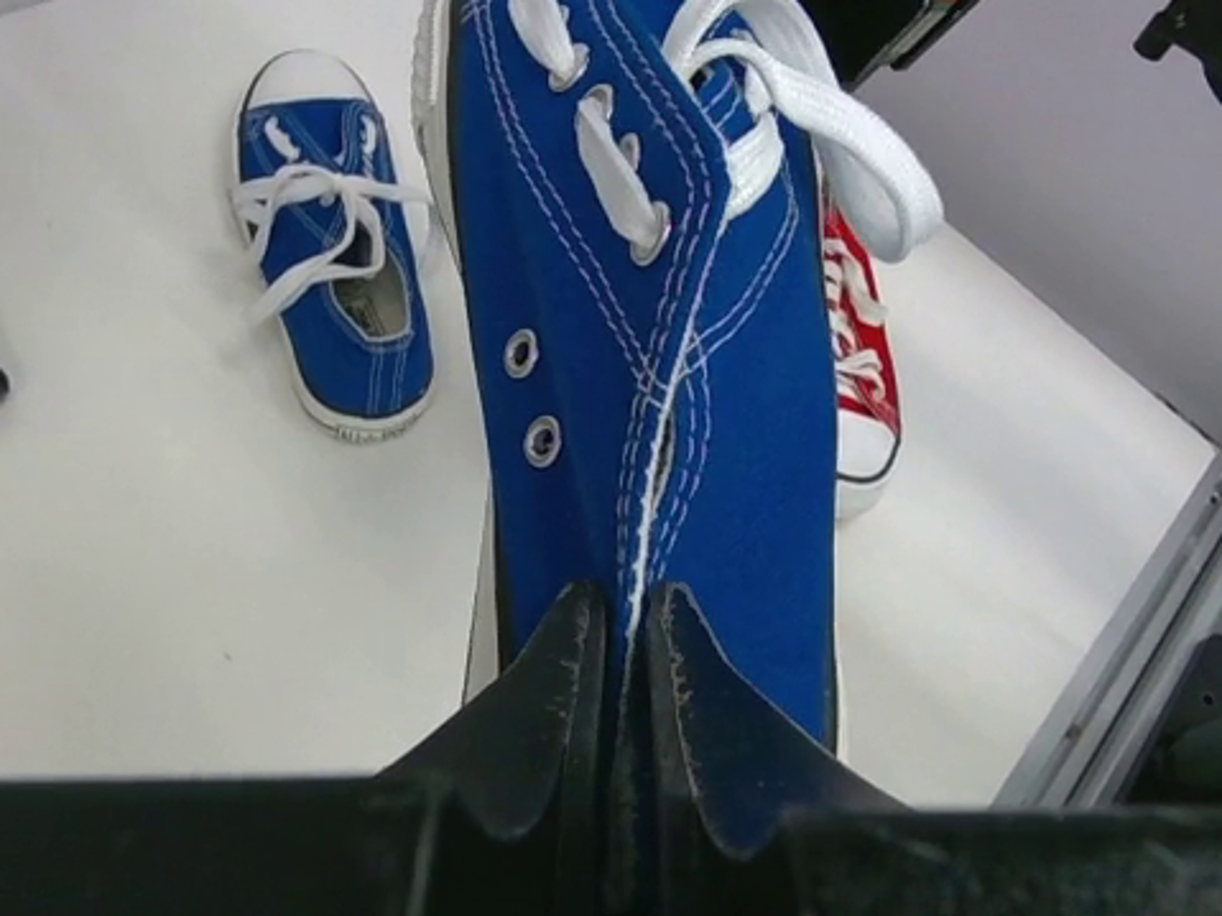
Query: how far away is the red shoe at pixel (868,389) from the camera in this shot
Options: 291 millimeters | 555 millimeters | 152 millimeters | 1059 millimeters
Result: 555 millimeters
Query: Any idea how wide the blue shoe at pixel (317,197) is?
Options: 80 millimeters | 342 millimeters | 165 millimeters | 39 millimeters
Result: 80 millimeters
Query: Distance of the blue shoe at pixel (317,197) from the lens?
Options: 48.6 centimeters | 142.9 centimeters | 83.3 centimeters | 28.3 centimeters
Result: 48.6 centimeters
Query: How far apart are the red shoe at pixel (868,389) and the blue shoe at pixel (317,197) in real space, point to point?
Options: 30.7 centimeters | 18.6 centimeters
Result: 30.7 centimeters
